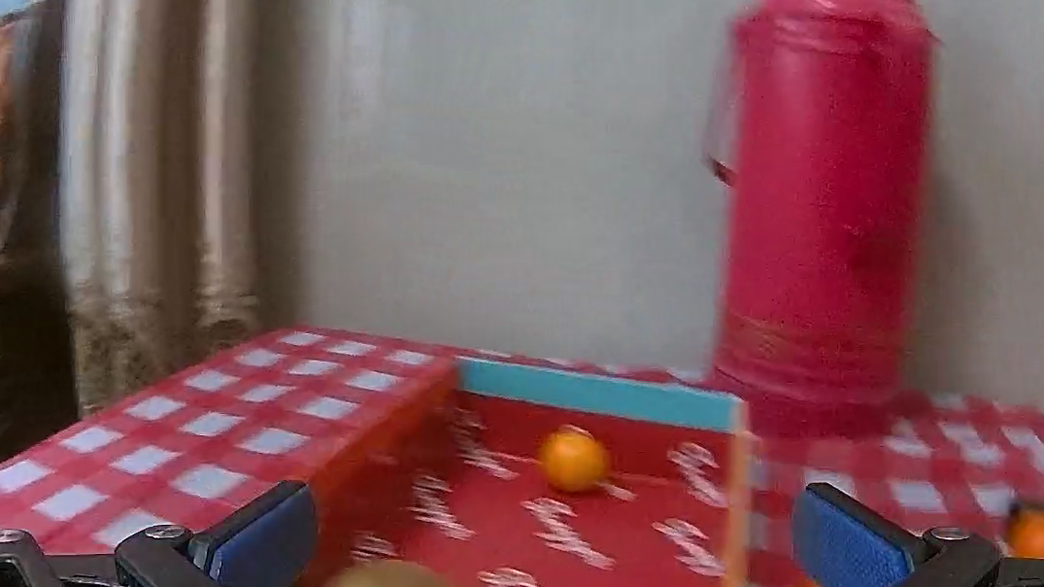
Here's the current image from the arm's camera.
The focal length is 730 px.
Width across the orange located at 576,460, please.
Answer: 3.4 cm.
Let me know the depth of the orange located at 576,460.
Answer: 38.0 cm.
